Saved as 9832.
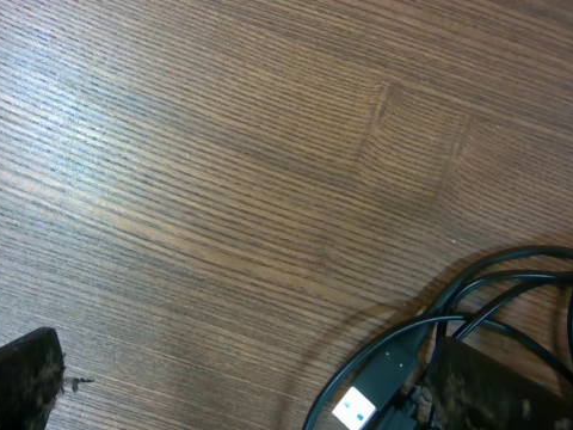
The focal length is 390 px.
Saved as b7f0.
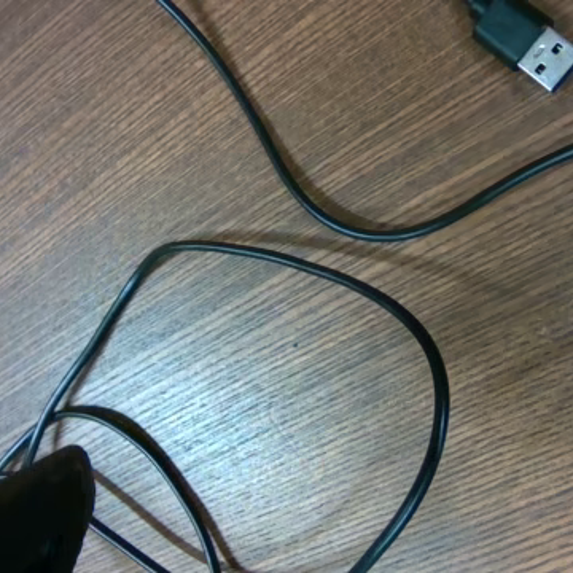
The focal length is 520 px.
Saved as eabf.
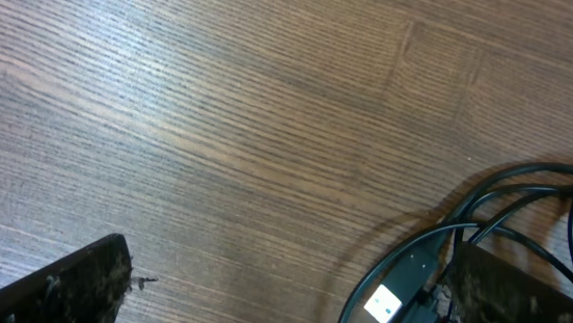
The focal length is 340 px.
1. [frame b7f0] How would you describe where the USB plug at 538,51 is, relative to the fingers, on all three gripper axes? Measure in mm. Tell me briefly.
Roughly 53 millimeters to the right, 71 millimeters up and 84 millimeters forward.
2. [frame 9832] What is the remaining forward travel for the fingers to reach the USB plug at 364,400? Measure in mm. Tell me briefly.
Estimated 32 millimeters.
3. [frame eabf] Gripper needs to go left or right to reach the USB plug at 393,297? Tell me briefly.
That's right.
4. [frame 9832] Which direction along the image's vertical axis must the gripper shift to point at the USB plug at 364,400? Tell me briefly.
Needs to go down.
